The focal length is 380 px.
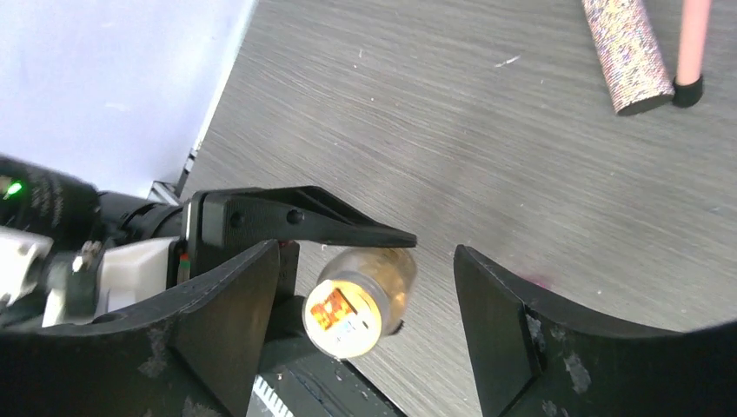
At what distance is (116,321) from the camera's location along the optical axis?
7.2 centimetres

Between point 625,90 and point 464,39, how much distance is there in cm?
17.3

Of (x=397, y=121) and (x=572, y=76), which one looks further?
(x=397, y=121)

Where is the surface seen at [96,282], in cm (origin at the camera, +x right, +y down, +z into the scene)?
(-9.4, 2.5, 12.7)

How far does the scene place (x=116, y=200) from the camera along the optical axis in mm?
232

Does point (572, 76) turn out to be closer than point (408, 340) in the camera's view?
Yes

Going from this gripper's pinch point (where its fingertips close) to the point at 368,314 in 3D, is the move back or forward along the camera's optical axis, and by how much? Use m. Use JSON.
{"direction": "forward", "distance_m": 0.020}

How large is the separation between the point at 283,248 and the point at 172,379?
0.170 metres

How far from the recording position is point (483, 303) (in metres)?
0.111

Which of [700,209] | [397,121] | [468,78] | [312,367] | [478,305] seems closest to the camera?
[478,305]

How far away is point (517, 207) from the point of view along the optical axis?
35.9cm

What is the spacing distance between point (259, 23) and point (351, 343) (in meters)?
0.570

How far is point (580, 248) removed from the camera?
328mm

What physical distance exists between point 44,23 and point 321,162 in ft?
1.296

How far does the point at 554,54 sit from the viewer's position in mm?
354

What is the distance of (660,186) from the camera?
0.302 m

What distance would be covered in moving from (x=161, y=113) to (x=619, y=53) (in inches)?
25.64

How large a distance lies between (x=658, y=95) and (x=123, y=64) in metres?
0.666

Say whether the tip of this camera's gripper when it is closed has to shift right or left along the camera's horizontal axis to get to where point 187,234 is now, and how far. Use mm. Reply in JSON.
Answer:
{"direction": "left", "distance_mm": 82}

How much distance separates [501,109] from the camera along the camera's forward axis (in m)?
0.377

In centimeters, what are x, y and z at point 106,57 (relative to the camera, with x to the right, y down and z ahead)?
(-38.5, -22.1, 54.1)

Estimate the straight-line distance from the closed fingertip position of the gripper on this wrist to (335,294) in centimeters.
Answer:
3.5

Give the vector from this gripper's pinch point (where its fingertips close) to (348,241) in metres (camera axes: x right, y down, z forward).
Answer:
(-0.009, 0.000, 0.058)

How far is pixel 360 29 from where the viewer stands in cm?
47.9

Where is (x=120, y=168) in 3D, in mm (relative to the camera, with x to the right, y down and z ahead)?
(-426, -69, 633)

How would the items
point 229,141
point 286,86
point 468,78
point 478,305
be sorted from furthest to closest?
point 229,141 → point 286,86 → point 468,78 → point 478,305

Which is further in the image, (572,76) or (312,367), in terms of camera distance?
(312,367)
